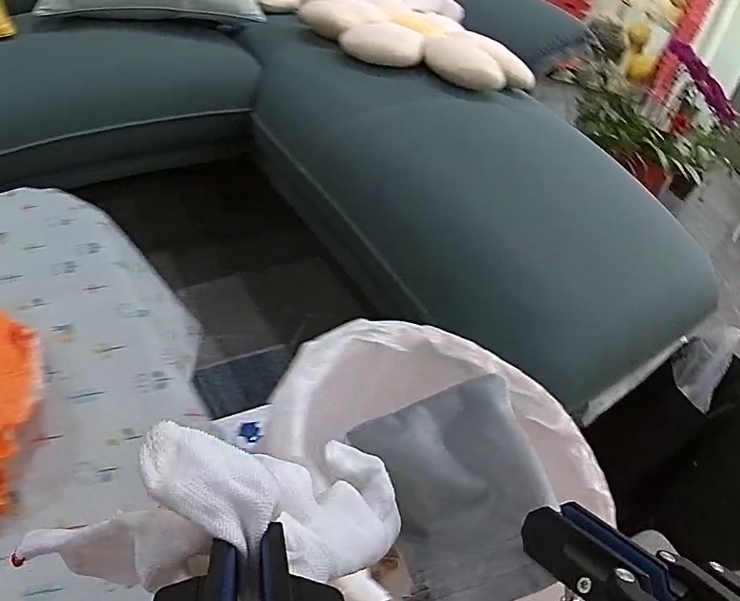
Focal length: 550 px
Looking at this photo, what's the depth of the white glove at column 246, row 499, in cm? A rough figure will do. 11 centimeters
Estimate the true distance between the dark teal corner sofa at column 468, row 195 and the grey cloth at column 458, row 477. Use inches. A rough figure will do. 23 inches
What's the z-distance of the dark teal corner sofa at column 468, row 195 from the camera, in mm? 738 millimeters
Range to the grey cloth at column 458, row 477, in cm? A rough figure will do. 20 centimeters
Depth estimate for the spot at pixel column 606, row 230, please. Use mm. 831 millimeters
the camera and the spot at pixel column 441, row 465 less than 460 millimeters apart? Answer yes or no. Yes
